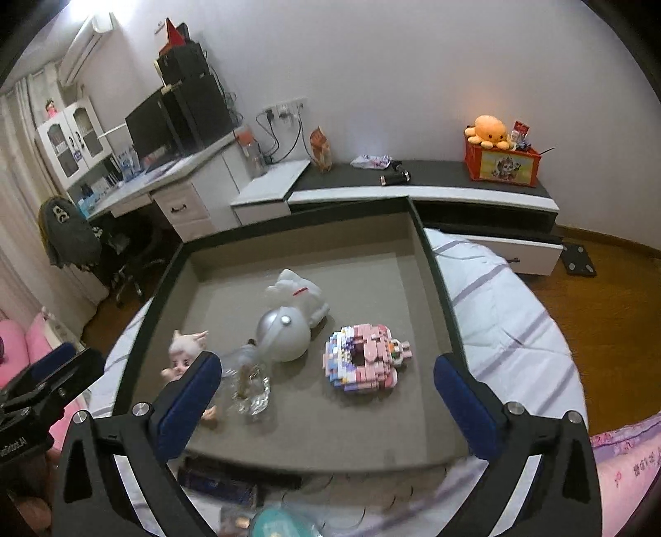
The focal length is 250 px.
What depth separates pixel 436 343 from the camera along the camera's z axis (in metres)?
0.188

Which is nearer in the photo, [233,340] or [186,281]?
[233,340]

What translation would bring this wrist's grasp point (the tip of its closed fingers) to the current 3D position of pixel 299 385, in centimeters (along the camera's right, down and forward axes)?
(-2.2, 4.6, 6.5)

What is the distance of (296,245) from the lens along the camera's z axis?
28.3cm

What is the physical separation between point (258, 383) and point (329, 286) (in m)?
0.120

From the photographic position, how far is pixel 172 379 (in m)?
0.173

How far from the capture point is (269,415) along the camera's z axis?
0.181 meters

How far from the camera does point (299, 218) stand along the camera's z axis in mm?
264

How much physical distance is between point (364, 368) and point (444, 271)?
13.1 cm

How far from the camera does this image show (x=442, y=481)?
0.118 meters

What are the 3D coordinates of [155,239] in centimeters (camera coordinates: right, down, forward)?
(-140.4, -36.1, 174.3)

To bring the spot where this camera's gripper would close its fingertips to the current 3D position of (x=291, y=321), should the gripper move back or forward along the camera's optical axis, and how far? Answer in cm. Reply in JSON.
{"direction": "forward", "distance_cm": 5.5}

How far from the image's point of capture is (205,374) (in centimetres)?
9.1

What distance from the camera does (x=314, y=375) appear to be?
197 millimetres

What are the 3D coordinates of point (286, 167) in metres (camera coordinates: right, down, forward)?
(-0.211, -0.622, 1.257)

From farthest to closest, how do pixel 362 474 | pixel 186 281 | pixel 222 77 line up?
pixel 222 77, pixel 186 281, pixel 362 474

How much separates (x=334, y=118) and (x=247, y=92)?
1.606 feet

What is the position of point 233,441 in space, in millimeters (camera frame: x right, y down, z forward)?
(-75, 129, 170)

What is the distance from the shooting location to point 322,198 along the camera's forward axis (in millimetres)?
1002

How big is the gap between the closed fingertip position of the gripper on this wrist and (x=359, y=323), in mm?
96

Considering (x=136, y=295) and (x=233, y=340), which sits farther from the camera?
(x=136, y=295)

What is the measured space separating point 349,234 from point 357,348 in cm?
13.4

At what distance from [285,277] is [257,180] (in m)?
1.199

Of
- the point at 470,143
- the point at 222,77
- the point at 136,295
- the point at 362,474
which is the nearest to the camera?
the point at 362,474

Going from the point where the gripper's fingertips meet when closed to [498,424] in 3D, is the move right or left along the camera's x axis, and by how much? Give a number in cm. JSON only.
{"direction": "right", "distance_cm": 5.1}

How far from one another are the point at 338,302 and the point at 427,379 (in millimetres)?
110

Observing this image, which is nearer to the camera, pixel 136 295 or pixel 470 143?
pixel 470 143
